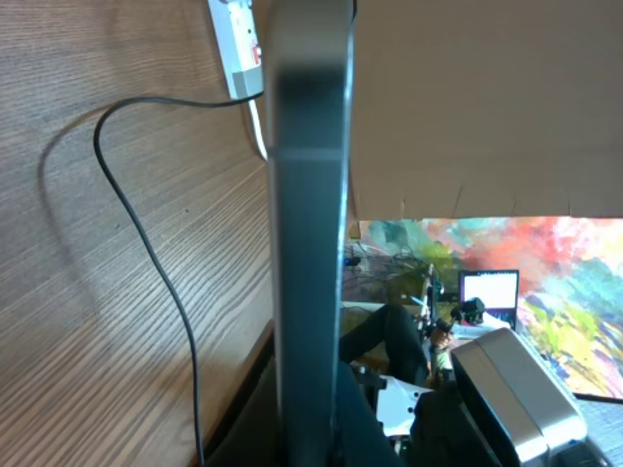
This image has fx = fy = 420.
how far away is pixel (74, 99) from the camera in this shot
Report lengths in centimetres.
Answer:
29.9 centimetres.
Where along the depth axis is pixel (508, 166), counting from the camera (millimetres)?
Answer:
809 millimetres.
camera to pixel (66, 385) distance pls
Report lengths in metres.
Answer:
0.296 metres.
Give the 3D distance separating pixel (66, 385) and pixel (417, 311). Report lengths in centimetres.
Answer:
190.6 centimetres.
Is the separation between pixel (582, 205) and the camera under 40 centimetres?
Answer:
No.
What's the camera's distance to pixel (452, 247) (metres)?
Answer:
2.301 metres.
